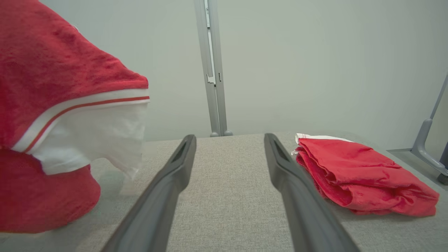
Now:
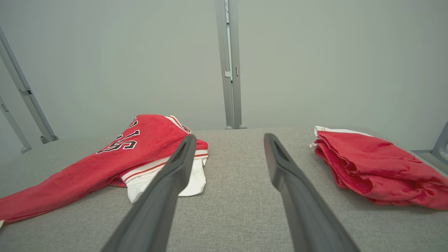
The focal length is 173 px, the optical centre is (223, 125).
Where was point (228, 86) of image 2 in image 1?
[211, 92]
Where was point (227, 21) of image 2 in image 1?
[208, 26]
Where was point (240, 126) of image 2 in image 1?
[225, 132]
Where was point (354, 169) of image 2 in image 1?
[334, 179]
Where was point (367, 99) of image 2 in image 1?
[348, 101]
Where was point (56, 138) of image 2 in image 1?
hidden
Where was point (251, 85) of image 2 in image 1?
[235, 90]
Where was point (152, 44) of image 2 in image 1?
[131, 50]
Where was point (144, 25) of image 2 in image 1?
[121, 31]
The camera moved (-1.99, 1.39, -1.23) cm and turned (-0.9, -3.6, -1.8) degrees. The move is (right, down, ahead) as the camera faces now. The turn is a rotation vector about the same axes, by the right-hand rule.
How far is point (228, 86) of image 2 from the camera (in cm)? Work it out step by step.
Match in image 1: (211, 92)
Lens distortion: small
Corrected for the turn = (211, 92) rotated by (0.9, 3.6, 1.8) degrees = (223, 89)
Shift in x = 223 - 228 = -5 px, too small to triangulate
Depth ≈ 74.5 cm
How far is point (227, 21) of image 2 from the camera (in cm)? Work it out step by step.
Match in image 1: (208, 26)
Lens distortion: small
Corrected for the turn = (208, 26) rotated by (0.9, 3.6, 1.8) degrees = (222, 22)
Shift in x = 222 - 227 = -5 px, too small to triangulate
Depth ≈ 64.9 cm
